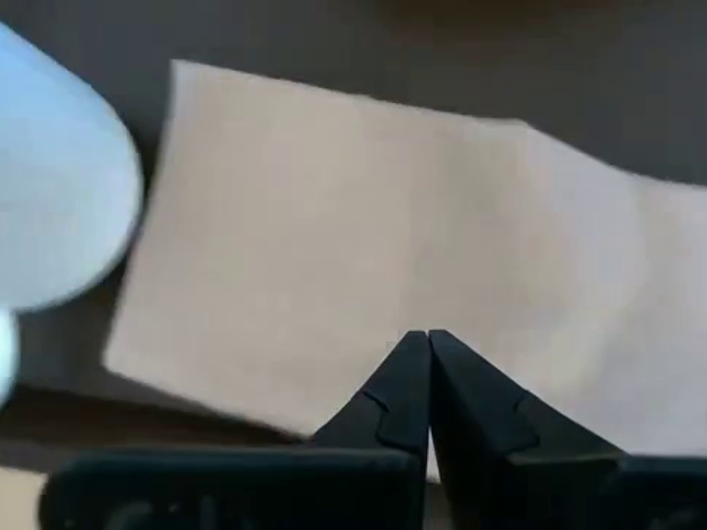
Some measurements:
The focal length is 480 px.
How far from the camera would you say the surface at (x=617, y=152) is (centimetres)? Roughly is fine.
About 16 centimetres.
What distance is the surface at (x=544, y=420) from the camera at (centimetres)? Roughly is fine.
About 6 centimetres.
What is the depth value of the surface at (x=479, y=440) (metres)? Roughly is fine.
About 0.06 metres.
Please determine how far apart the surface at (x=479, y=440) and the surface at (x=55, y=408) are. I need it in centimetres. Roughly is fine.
About 16 centimetres.
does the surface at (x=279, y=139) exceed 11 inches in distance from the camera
No.
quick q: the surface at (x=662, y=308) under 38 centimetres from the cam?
Yes.
